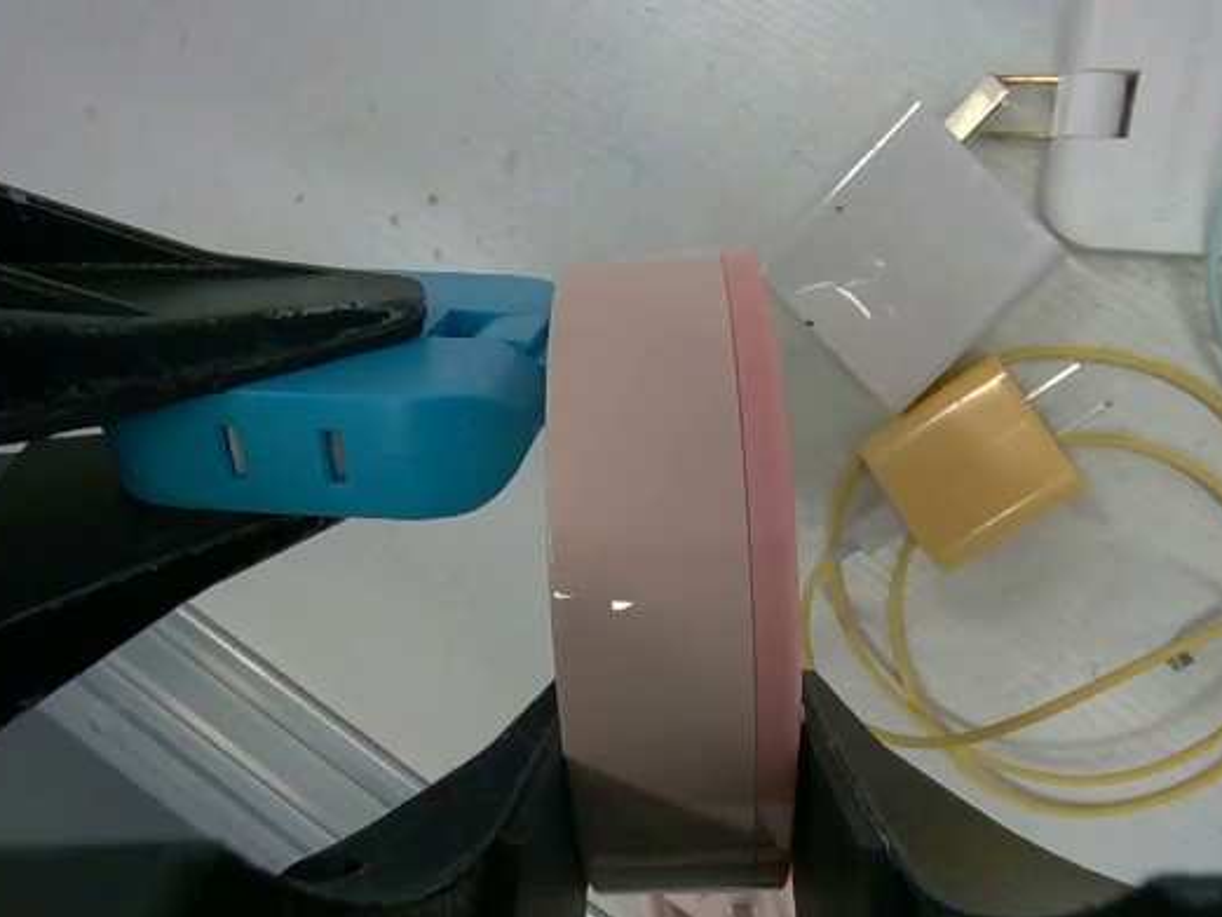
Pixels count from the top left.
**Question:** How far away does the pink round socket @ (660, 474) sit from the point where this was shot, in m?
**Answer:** I'd estimate 0.104 metres.

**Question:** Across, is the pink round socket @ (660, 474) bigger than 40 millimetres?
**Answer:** No

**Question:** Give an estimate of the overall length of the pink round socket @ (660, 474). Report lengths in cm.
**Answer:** 8.4 centimetres end to end.

